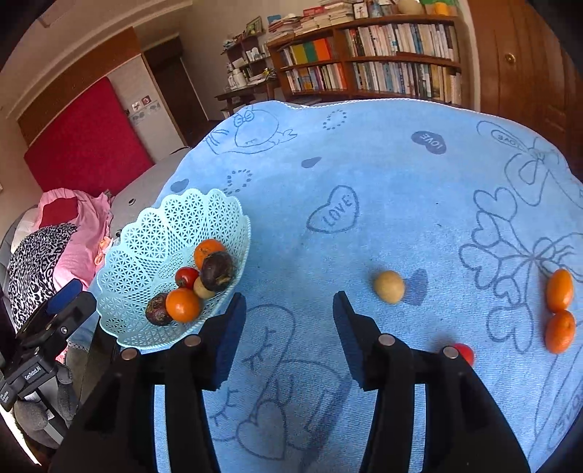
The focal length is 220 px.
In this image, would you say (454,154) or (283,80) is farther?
(283,80)

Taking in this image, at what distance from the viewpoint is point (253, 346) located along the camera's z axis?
179mm

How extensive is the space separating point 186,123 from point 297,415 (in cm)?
577.5

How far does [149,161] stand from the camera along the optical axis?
270.3 centimetres

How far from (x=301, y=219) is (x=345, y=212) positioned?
0.053 meters

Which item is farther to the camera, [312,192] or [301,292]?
[312,192]

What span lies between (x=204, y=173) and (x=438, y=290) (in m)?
0.383

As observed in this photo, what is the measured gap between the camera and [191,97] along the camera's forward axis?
4.370m

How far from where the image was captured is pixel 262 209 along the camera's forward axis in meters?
0.302

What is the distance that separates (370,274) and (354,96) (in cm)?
158.4

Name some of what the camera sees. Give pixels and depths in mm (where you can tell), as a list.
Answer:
- loose tan fruit [388, 286]: 164 mm
- basket [153, 233]: 285 mm
- red tomato [465, 352]

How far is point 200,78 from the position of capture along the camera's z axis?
356.3 centimetres

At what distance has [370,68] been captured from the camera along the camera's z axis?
1068 millimetres

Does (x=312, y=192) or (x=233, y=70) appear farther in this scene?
(x=233, y=70)

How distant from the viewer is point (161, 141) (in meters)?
2.897

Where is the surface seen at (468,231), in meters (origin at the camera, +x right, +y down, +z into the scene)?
(0.192, -0.009, 0.185)

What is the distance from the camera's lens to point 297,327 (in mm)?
183

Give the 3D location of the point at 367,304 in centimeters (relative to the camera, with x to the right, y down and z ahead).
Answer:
(6.7, 5.5, 17.9)
